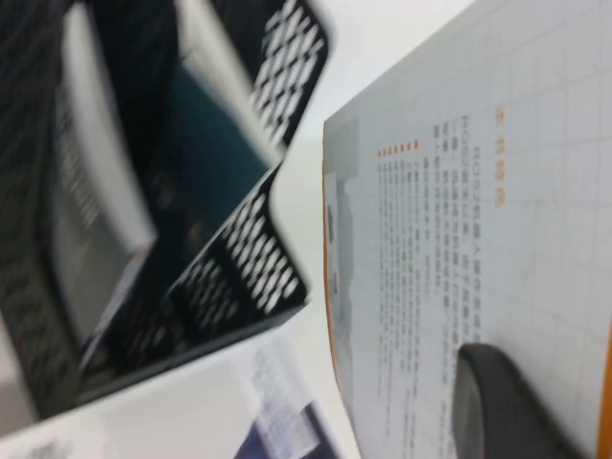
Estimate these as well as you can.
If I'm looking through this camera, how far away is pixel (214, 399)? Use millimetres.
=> 538
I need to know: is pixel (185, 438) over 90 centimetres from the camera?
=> no
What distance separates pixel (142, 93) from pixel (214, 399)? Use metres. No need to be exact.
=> 0.28
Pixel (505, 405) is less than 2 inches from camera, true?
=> no
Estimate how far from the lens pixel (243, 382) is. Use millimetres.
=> 564
